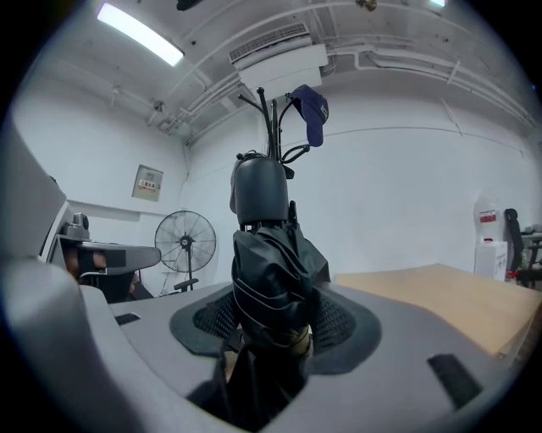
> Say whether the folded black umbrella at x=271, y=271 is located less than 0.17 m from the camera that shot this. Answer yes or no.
yes
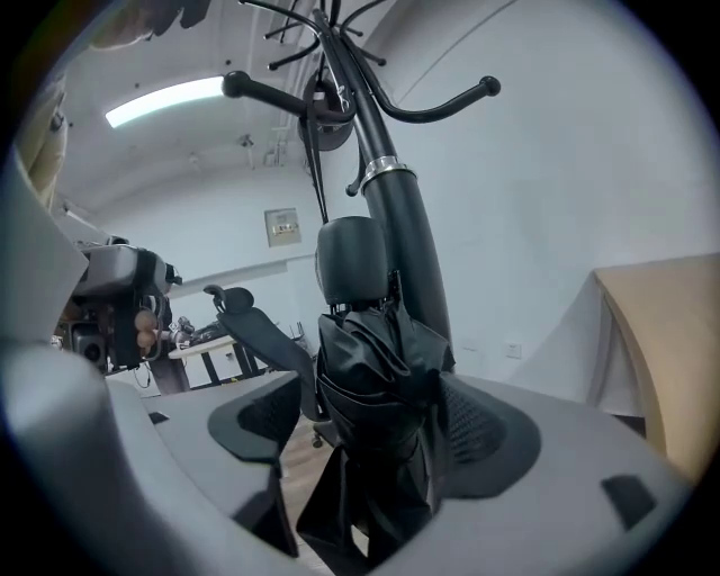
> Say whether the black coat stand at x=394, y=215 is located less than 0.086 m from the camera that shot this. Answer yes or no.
no
